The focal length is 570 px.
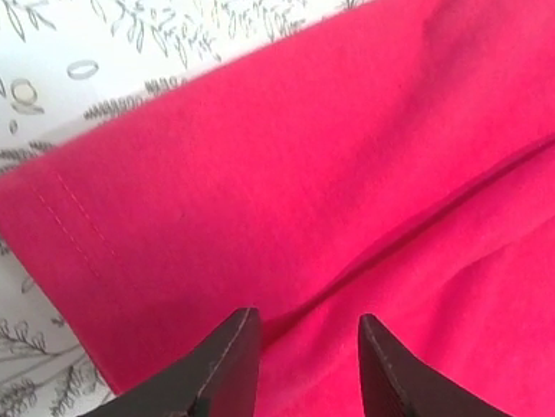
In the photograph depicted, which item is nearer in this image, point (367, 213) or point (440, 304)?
point (367, 213)

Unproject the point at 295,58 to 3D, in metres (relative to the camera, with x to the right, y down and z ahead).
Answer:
(0.006, -0.045, 0.174)

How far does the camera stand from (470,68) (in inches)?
7.40

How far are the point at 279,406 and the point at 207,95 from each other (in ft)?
0.343

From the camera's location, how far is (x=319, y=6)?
17.5cm

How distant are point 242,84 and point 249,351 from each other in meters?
0.087

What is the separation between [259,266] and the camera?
18.0 cm

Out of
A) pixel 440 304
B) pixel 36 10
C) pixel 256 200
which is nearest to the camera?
pixel 36 10

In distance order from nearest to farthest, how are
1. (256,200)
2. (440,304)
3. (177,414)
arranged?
(177,414), (256,200), (440,304)

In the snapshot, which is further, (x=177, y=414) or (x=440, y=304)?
(x=440, y=304)

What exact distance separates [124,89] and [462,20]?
0.359 feet

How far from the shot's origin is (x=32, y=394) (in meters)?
0.172

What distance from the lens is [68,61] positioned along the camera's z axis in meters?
0.159

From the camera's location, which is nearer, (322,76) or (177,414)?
(177,414)

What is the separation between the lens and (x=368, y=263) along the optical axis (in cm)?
19.4

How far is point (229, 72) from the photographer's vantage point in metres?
0.170

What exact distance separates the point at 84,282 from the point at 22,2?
7.6 centimetres

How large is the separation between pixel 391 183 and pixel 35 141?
10.8 centimetres

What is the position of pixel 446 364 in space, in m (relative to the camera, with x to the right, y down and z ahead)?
(0.066, 0.061, 0.212)

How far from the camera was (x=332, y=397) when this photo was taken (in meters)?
0.200

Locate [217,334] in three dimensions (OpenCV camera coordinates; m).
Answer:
(-0.013, 0.027, 0.122)

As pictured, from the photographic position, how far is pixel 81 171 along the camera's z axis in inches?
6.32

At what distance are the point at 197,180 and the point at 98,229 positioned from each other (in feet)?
0.104
